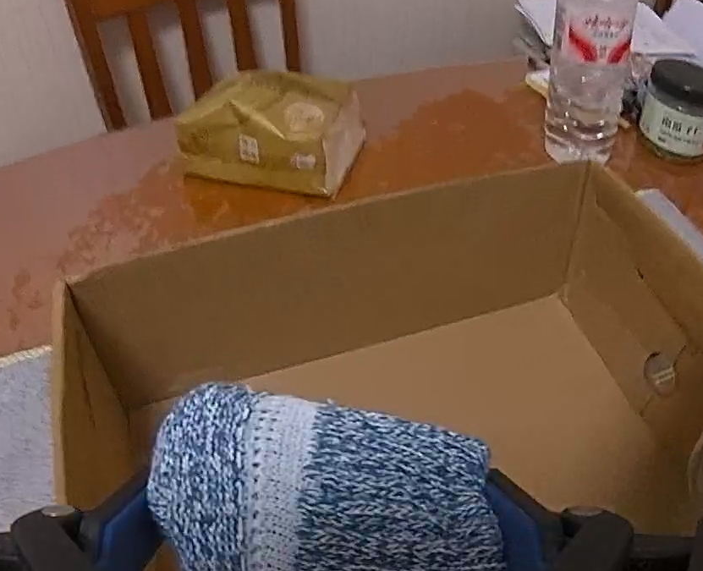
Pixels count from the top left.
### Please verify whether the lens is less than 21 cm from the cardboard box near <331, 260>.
no

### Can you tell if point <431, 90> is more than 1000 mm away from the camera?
no

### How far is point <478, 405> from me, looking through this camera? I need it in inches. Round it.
approximately 14 in

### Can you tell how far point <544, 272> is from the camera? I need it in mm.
approximately 380 mm

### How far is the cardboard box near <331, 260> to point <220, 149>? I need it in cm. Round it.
approximately 22 cm

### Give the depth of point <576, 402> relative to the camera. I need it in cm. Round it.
approximately 34 cm

